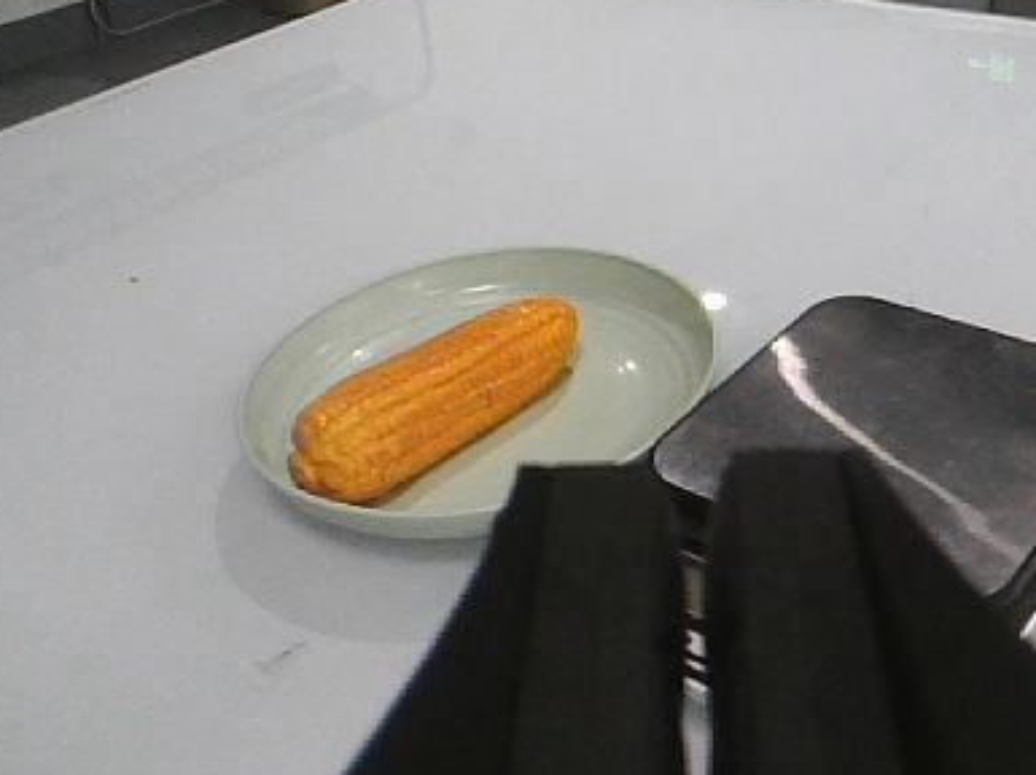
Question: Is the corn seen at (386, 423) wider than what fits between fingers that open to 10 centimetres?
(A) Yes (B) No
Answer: B

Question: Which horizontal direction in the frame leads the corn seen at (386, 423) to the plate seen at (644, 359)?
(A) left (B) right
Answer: B

